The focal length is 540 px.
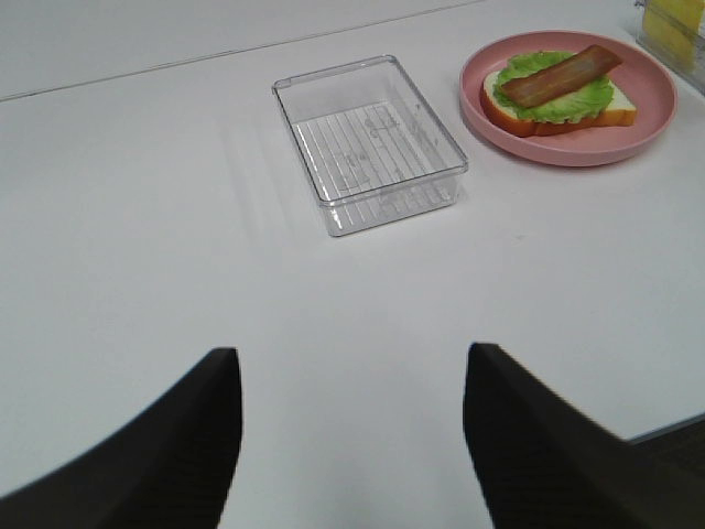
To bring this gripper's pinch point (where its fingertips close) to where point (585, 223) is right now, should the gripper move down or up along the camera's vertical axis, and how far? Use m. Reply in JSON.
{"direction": "up", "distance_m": 0.047}

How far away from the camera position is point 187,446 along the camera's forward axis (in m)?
0.086

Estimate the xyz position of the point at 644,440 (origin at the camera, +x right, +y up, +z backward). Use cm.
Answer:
(18.9, -12.8, -35.3)

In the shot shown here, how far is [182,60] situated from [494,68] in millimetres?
379

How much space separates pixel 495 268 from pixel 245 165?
0.265 m

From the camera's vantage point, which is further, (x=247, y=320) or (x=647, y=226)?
(x=647, y=226)

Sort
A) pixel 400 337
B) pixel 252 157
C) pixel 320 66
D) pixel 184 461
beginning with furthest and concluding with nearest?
1. pixel 320 66
2. pixel 252 157
3. pixel 400 337
4. pixel 184 461

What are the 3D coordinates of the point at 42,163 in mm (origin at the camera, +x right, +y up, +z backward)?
(-316, 79, -563)

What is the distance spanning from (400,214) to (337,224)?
5.7 centimetres

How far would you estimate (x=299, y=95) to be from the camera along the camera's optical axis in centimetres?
57.0

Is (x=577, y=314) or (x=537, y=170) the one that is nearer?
(x=577, y=314)

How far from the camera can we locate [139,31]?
2.409ft

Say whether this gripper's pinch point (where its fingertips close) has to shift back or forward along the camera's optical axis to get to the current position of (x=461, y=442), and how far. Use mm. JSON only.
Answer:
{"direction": "forward", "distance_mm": 231}

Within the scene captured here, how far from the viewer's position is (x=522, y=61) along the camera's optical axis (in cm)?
58.4

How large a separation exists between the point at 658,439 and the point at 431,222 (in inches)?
9.12

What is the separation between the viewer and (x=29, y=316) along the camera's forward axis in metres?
0.437

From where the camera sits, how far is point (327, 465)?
34.7 centimetres

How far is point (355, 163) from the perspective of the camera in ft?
1.771

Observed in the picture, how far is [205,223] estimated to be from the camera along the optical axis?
49.6 centimetres

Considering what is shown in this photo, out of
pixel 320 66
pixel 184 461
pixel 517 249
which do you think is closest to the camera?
pixel 184 461

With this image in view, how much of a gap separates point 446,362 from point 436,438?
56 mm

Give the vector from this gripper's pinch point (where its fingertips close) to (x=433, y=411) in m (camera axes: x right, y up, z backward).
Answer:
(0.056, -0.083, -0.246)

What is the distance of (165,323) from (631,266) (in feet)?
1.221

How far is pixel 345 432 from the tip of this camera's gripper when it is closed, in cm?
25.8

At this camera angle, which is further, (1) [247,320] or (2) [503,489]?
(1) [247,320]

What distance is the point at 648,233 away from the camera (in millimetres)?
461

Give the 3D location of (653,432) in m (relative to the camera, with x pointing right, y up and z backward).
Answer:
(0.195, -0.124, -0.353)
